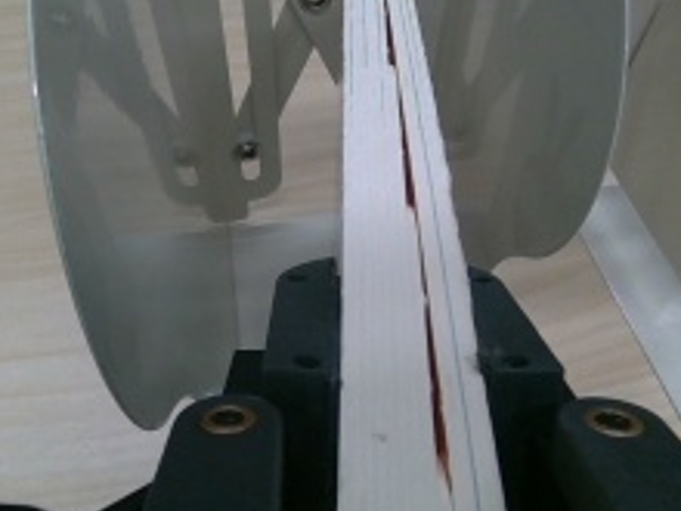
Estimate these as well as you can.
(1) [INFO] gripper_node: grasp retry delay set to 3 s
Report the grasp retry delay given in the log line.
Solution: 3 s
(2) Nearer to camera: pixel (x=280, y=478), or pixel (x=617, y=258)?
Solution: pixel (x=280, y=478)
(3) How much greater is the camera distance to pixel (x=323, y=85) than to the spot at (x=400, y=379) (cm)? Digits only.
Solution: 23.6
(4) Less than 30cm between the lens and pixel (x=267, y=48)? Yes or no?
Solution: Yes
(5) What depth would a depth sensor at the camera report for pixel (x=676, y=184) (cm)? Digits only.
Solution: 22.6
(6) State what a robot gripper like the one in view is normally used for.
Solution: Grasping and holding objects
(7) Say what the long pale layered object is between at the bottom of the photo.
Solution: Two dark gripper parts
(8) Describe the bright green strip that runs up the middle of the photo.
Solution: The strip up the middle is white or off-white, not bright green.
